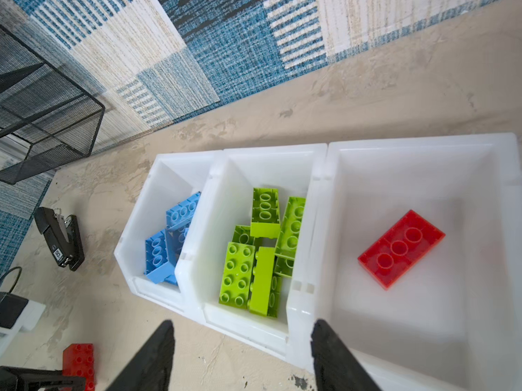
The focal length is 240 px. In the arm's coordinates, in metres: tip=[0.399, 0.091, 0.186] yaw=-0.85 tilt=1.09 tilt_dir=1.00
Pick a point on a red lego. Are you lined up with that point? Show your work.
Red lego: pixel (413, 236)
Where the gripper would land if lowered straight down: (323, 348)
Gap right in the picture ≈ 0.096 m
Gap up in the picture ≈ 0.076 m
Picture right, in the arm's axes = (cos(yaw), sin(yaw)) = (cos(-0.85), sin(-0.85)) = (0.660, -0.751)
Picture up, in the arm's axes = (-sin(yaw), cos(yaw)) = (0.751, 0.660)
Move = gap right × picture right + gap up × picture up = 0.096 × (0.660, -0.751) + 0.076 × (0.751, 0.660) = (0.120, -0.022) m
New position = tip + move = (0.399, 0.091) + (0.120, -0.022) = (0.519, 0.069) m
Distance to move = √(0.120² + (-0.022)²) = 0.122 m
Lined up (within 0.02 m)? 0.122 ≥ 0.02, so no
